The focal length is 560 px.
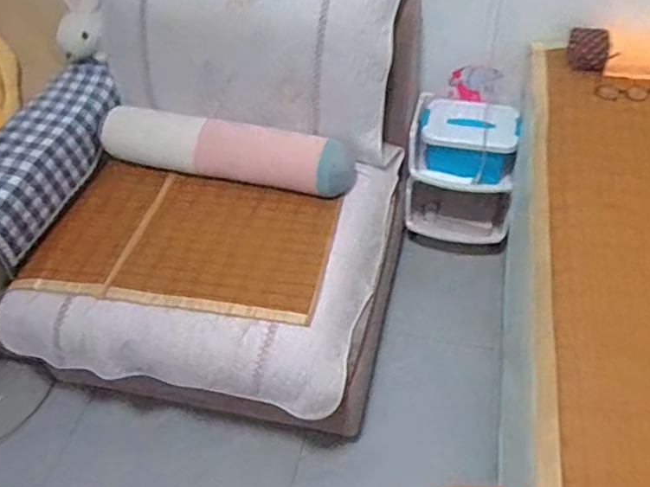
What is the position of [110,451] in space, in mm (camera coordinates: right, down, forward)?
(-578, 559, 1580)

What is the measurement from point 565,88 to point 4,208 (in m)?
1.325

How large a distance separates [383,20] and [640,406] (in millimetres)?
989

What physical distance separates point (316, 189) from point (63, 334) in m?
0.665

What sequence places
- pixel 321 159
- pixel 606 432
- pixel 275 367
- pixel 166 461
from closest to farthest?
pixel 606 432, pixel 275 367, pixel 321 159, pixel 166 461

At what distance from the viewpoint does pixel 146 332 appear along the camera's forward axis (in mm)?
1235

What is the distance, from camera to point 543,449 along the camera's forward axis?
0.835 metres

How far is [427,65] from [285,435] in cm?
110.4

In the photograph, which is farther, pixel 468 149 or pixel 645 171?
pixel 468 149

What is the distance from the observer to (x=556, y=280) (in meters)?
1.015

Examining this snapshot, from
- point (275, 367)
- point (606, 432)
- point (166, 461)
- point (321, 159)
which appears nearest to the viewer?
point (606, 432)

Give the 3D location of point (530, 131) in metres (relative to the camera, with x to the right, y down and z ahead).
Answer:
(0.523, -0.287, 1.403)

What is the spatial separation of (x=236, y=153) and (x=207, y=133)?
8.9cm

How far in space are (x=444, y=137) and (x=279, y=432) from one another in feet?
3.024

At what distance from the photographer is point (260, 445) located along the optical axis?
1.520 m

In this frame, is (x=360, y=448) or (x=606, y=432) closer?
(x=606, y=432)

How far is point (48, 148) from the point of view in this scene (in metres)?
1.451

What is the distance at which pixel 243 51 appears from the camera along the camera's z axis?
144.4cm

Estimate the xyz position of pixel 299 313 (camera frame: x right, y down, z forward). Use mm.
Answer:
(-53, 146, 1195)

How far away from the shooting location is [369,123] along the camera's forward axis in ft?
4.677

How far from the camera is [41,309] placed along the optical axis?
1362mm

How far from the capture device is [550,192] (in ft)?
3.776

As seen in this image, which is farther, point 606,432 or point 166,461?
point 166,461
